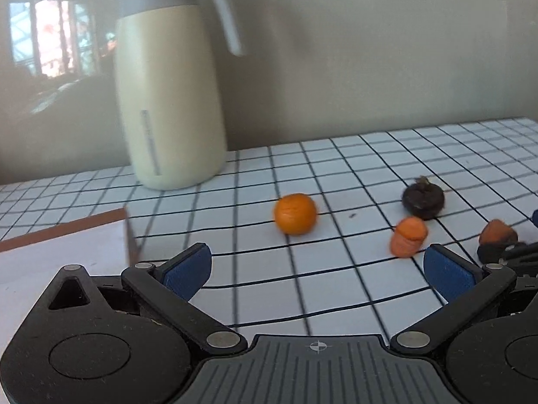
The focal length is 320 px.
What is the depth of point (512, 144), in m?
0.451
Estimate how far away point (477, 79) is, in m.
0.552
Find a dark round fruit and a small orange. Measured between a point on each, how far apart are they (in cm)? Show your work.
Dark round fruit: pixel (423, 199), depth ≈ 29.2 cm
Small orange: pixel (295, 214), depth ≈ 27.5 cm
Gap across the image ≈ 11.9 cm
Depth gap = 29.2 - 27.5 = 1.7 cm
Straight-line distance = √(gap across the image² + depth gap²) = √(11.9² + 1.7²) = 12.0 cm
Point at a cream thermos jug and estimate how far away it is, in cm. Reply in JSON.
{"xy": [169, 94], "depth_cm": 33.0}
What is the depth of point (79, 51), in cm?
39.4
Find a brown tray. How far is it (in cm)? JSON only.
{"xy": [50, 237], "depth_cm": 21.3}
